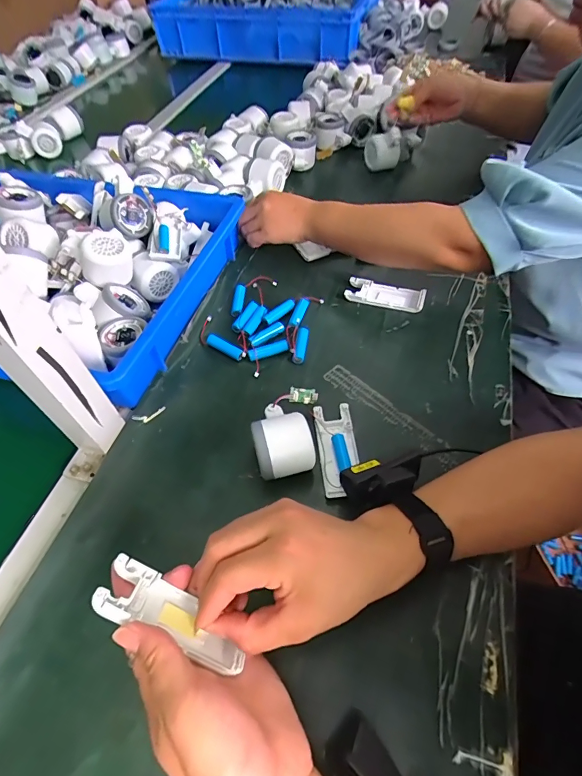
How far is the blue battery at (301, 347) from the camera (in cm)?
50.2
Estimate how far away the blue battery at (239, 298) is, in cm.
55.2
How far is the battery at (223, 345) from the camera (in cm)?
50.7
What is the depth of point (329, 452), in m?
0.414
